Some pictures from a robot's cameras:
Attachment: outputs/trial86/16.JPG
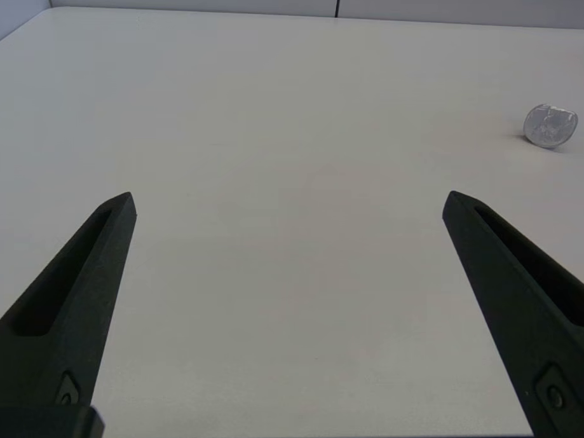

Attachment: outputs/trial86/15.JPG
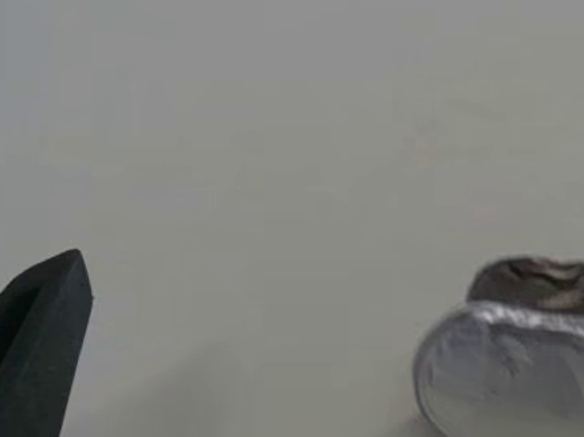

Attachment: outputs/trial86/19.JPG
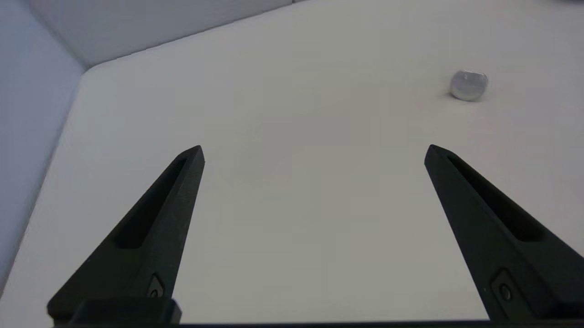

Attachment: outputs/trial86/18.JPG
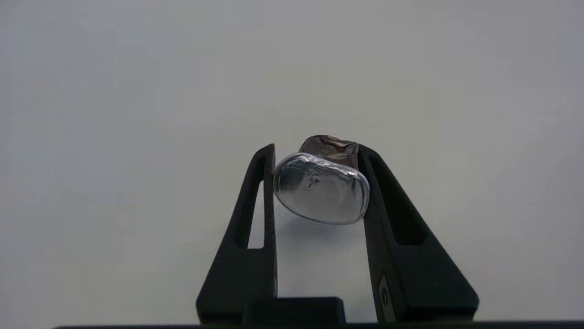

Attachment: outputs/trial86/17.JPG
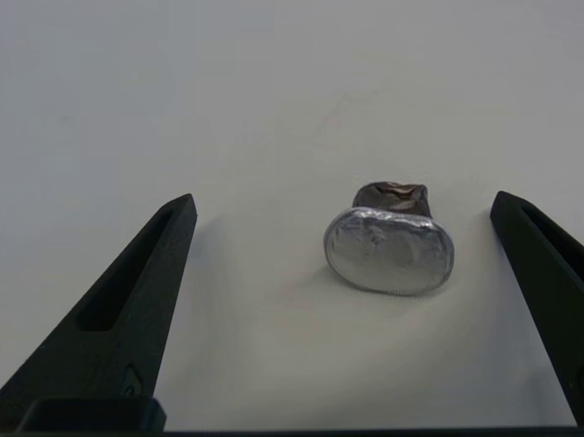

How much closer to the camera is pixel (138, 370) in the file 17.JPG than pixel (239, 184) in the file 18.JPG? 8.4 centimetres
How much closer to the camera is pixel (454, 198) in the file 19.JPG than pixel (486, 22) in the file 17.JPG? 5.9 centimetres
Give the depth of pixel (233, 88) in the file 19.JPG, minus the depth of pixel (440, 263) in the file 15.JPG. 27.4 centimetres
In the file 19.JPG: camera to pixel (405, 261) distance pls about 25.1 centimetres
